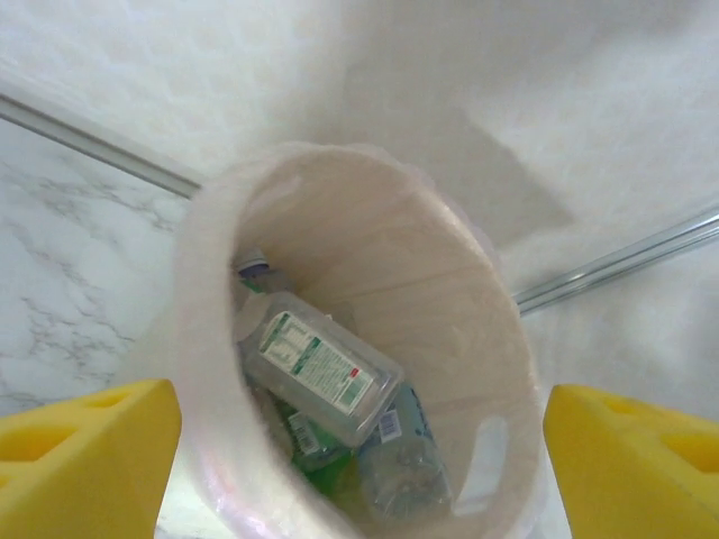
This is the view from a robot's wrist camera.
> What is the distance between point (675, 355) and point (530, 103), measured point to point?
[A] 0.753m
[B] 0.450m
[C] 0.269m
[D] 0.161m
[B] 0.450m
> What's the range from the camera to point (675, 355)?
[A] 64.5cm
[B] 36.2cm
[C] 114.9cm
[A] 64.5cm
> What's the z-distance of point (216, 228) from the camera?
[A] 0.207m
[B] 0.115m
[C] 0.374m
[A] 0.207m
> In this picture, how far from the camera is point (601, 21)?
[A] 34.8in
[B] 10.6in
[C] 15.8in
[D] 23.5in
[C] 15.8in
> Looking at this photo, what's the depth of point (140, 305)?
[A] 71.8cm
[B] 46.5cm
[B] 46.5cm
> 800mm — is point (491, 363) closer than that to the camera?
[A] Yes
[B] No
[A] Yes
